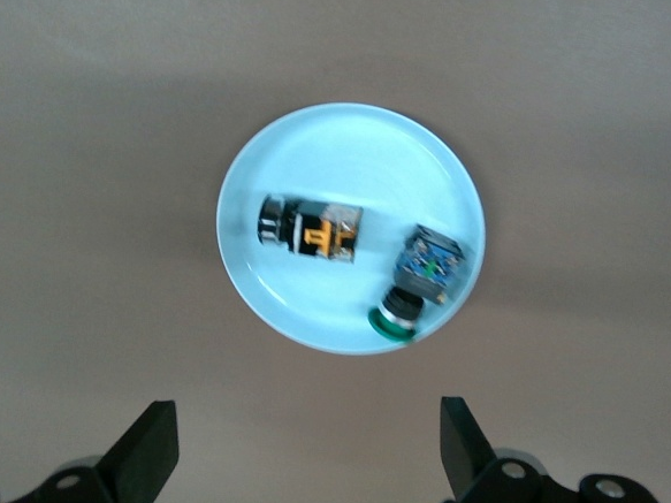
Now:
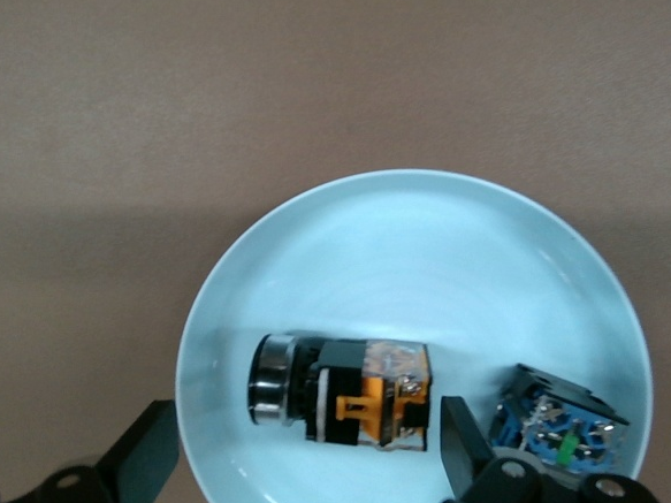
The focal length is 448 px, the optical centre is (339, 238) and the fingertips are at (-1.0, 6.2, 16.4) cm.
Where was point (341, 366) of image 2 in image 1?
[309, 214]
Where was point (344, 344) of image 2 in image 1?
[313, 203]
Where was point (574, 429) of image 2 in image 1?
[434, 258]
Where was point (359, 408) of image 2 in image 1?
[317, 237]
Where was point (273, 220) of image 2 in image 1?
[275, 128]
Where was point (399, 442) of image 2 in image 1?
[338, 256]
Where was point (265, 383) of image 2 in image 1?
[267, 222]
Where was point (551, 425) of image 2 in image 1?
[422, 255]
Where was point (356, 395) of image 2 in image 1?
[316, 230]
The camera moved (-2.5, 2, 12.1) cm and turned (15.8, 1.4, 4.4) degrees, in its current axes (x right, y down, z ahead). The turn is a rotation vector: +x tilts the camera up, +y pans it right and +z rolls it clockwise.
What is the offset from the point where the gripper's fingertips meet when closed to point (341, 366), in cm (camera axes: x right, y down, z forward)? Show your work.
Same point in image 1: (309, 214)
Lens distortion: small
Without the rotation = (309, 214) rotated by (-15.8, -1.4, -4.4) degrees = (300, 342)
Parallax in x = 300 − 341 = -41 px
Pixels from centre = 300 − 339 = -39 px
Depth = (focal length × move right − pixels from centre × move ahead) ÷ parallax = (448 × (-2.5) − (-39) × 12.1) ÷ (-41) = (-1120 − (-471.9)) ÷ (-41) = -648.1 ÷ (-41) = 15.8 cm
Right of the camera = (x − centre x) × depth ÷ focal length = (341 − 339) × 15.8 ÷ 448 = 0.1 cm
Down from the camera = (y − centre y) × depth ÷ focal length = (366 − 238) × 15.8 ÷ 448 = 4.5 cm
From the fingertips = (right, down, depth) − fingertips = (0.1, 4.5, 15.8) − (-1.0, 6.2, 16.4) = (1.1, -1.7, -0.6) cm
Between the fingers? maybe
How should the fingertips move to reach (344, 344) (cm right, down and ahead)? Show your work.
Same point in image 1: (313, 203)
Lens distortion: small
Without the rotation = (313, 203) rotated by (-15.8, -1.4, -4.4) degrees = (304, 330)
Parallax in x = 304 − 344 = -40 px
Pixels from centre = 304 − 339 = -35 px
Depth = (focal length × move right − pixels from centre × move ahead) ÷ parallax = (448 × (-2.5) − (-35) × 12.1) ÷ (-40) = (-1120 − (-423.5)) ÷ (-40) = -696.5 ÷ (-40) = 17.4 cm
Right of the camera = (x − centre x) × depth ÷ focal length = (344 − 339) × 17.4 ÷ 448 = 0.2 cm
Down from the camera = (y − centre y) × depth ÷ focal length = (344 − 238) × 17.4 ÷ 448 = 4.1 cm
From the fingertips = (right, down, depth) − fingertips = (0.2, 4.1, 17.4) − (-1.0, 6.2, 16.4) = (1.2, -2.1, 1.0) cm
Between the fingers? no
